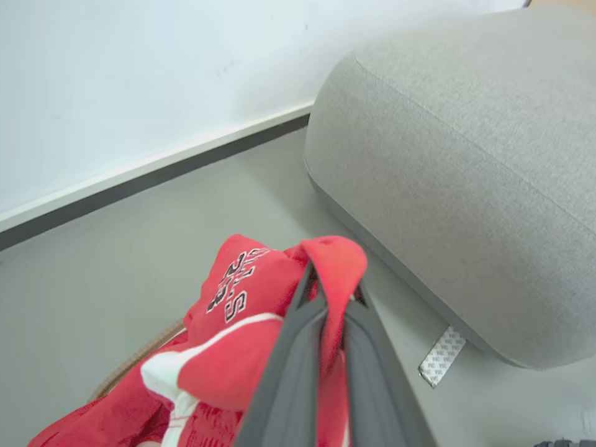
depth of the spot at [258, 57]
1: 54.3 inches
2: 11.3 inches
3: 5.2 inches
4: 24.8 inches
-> 4: 24.8 inches
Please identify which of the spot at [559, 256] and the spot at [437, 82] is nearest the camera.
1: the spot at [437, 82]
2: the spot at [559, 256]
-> 2: the spot at [559, 256]
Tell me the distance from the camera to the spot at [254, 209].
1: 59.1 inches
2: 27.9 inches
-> 2: 27.9 inches
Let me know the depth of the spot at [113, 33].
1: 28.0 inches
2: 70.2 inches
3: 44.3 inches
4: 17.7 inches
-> 4: 17.7 inches
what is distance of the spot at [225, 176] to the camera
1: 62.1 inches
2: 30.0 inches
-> 2: 30.0 inches
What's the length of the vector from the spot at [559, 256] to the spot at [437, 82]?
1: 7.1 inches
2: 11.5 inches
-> 2: 11.5 inches
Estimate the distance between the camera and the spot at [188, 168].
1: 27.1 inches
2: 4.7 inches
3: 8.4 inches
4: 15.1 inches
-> 1: 27.1 inches
